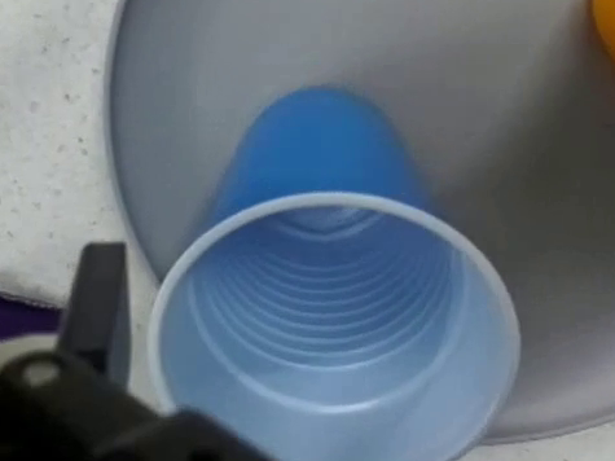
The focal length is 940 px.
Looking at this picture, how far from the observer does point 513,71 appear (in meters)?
0.336

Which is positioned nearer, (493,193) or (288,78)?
(288,78)

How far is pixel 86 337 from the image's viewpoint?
4.90 inches

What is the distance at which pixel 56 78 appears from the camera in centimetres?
33.1

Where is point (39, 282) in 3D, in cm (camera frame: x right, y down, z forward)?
(-10.7, 2.1, 36.9)

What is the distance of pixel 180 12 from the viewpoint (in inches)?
12.40

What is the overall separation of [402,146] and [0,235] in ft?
0.518

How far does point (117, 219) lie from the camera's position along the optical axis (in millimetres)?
358

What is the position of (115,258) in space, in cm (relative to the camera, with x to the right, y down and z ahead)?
(-3.0, 0.4, 14.8)

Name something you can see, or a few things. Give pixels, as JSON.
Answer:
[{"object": "blue cup", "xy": [319, 148]}]

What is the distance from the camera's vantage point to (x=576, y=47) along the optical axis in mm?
333

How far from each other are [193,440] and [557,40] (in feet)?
0.889

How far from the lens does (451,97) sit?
0.339 metres

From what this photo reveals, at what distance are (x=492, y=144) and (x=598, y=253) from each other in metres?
0.061

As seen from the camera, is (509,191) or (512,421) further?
(512,421)

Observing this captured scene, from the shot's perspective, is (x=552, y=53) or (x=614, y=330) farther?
(x=614, y=330)

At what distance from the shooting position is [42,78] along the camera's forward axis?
0.331 metres

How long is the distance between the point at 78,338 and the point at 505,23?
24.2cm
